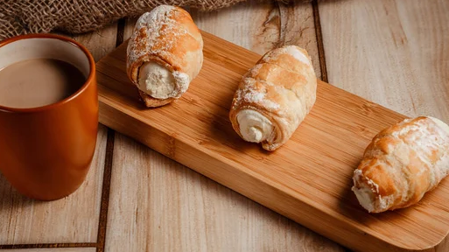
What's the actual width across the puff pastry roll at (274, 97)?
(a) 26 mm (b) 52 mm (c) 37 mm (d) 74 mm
b

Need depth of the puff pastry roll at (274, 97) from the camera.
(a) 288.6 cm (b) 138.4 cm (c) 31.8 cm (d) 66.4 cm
d

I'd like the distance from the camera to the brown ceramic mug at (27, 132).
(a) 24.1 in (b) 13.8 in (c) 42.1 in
a

